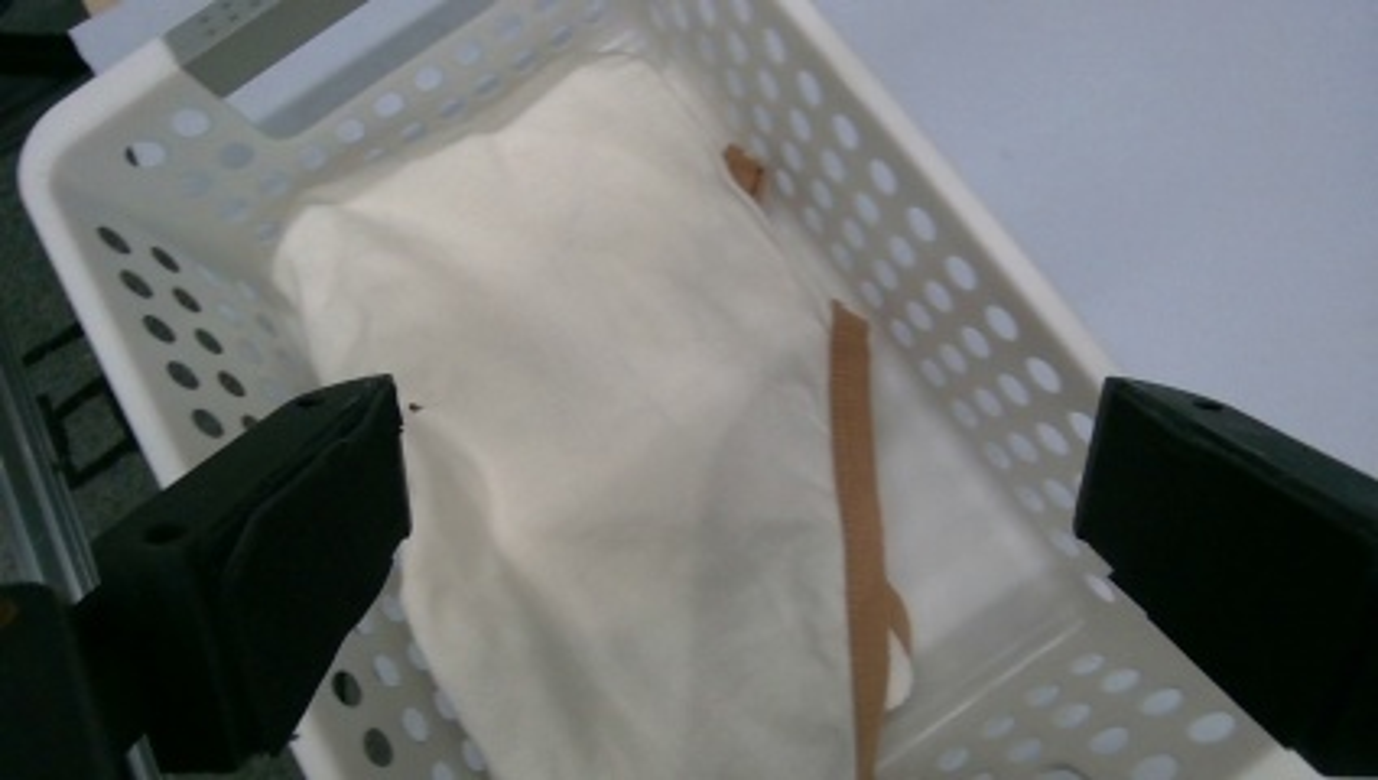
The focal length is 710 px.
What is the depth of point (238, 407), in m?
0.18
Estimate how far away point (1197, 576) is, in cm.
7.5
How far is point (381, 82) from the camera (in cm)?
20.5
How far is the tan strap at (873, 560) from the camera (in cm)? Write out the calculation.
True span ~ 10.4 cm
Opposite edges: (855, 315), (885, 714)
Span in pixels = sqrt((885 - 855)**2 + (714 - 315)**2) = 400 px
Distance from the camera = focal length * true span / span in pixels = 710 * 10.4 / 400 = 18.5 cm
